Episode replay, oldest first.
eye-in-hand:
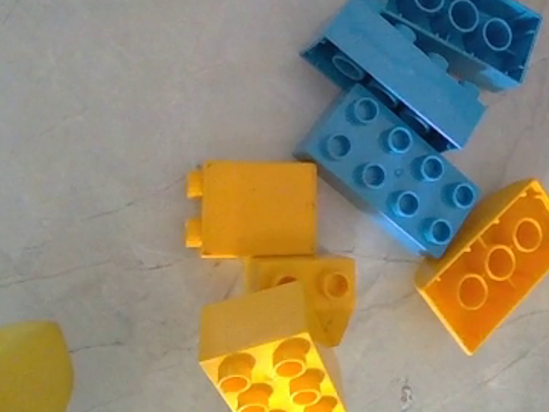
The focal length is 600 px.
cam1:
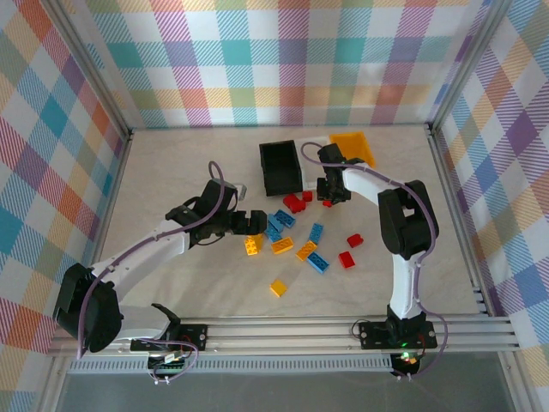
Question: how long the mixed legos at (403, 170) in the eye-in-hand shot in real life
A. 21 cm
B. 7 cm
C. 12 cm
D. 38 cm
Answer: B

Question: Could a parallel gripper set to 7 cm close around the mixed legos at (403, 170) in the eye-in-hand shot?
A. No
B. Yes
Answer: B

